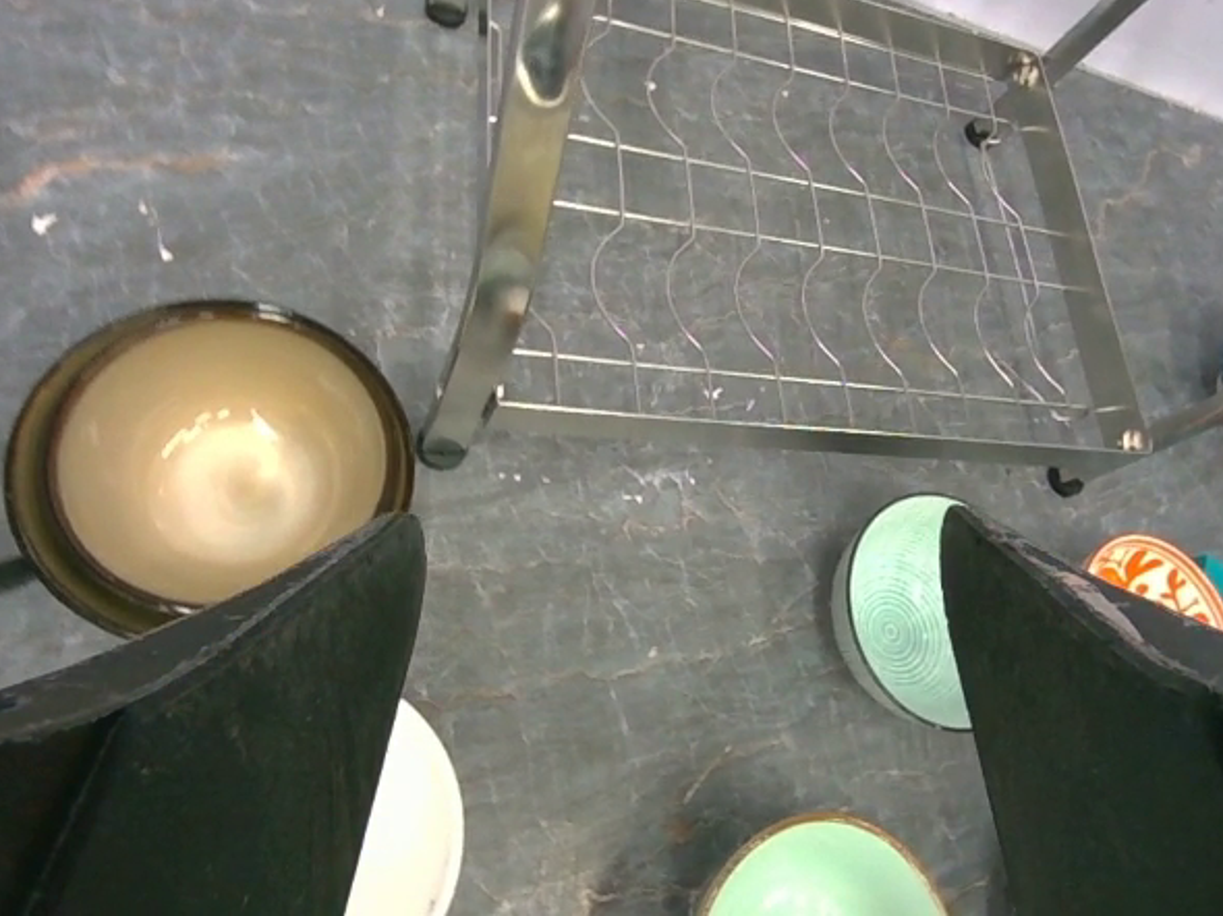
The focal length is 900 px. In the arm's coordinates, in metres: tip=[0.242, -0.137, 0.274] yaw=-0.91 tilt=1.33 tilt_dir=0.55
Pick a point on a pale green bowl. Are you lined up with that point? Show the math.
Pale green bowl: at (819, 865)
Going straight down, the gripper lands at: (433, 711)
Offset right in the image ≈ 0.152 m
Offset up in the image ≈ -0.060 m
Image right, in the arm's axes = (cos(yaw), sin(yaw)) = (cos(-0.91), sin(-0.91)) = (0.614, -0.790)
Image up, in the arm's axes = (-sin(yaw), cos(yaw)) = (0.790, 0.614)
Move = offset right * image right + offset up * image up = 0.152 * (0.614, -0.790) + (-0.060) * (0.790, 0.614) = (0.046, -0.157) m
Goal = tip + move = (0.242, -0.137) + (0.046, -0.157) = (0.288, -0.294) m
Distance to move = sqrt(0.046^2 + (-0.157)^2) = 0.164 m
Lined up (within 0.02 m)? 0.164 >= 0.02, so no
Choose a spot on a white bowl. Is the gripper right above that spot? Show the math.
White bowl: at (409, 854)
Going straight down, the gripper lands at: (433, 711)
Offset right in the image ≈ -0.010 m
Offset up in the image ≈ -0.053 m
Image right, in the arm's axes = (cos(yaw), sin(yaw)) = (cos(-0.91), sin(-0.91)) = (0.614, -0.790)
Image up, in the arm's axes = (-sin(yaw), cos(yaw)) = (0.790, 0.614)
Move = offset right * image right + offset up * image up = -0.010 * (0.614, -0.790) + (-0.053) * (0.790, 0.614) = (-0.048, -0.025) m
Goal = tip + move = (0.242, -0.137) + (-0.048, -0.025) = (0.194, -0.162) m
Distance to move = sqrt((-0.048)^2 + (-0.025)^2) = 0.054 m
Lined up (within 0.02 m)? 0.054 >= 0.02, so no
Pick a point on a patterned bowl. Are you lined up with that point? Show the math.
Patterned bowl: at (886, 606)
Going straight down, the gripper lands at: (433, 711)
Offset right in the image ≈ 0.203 m
Offset up in the image ≈ 0.051 m
Image right, in the arm's axes = (cos(yaw), sin(yaw)) = (cos(-0.91), sin(-0.91)) = (0.614, -0.790)
Image up, in the arm's axes = (-sin(yaw), cos(yaw)) = (0.790, 0.614)
Move = offset right * image right + offset up * image up = 0.203 * (0.614, -0.790) + 0.051 * (0.790, 0.614) = (0.165, -0.129) m
Goal = tip + move = (0.242, -0.137) + (0.165, -0.129) = (0.407, -0.266) m
Distance to move = sqrt(0.165^2 + (-0.129)^2) = 0.209 m
Lined up (within 0.02 m)? 0.209 >= 0.02, so no
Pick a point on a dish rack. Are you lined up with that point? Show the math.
Dish rack: at (788, 258)
Going straight down, the gripper lands at: (433, 711)
Offset right in the image ≈ 0.179 m
Offset up in the image ≈ 0.266 m
Image right, in the arm's axes = (cos(yaw), sin(yaw)) = (cos(-0.91), sin(-0.91)) = (0.614, -0.790)
Image up, in the arm's axes = (-sin(yaw), cos(yaw)) = (0.790, 0.614)
Move = offset right * image right + offset up * image up = 0.179 * (0.614, -0.790) + 0.266 * (0.790, 0.614) = (0.320, 0.022) m
Goal = tip + move = (0.242, -0.137) + (0.320, 0.022) = (0.562, -0.115) m
Distance to move = sqrt(0.320^2 + 0.022^2) = 0.321 m
Lined up (within 0.02 m)? 0.321 >= 0.02, so no
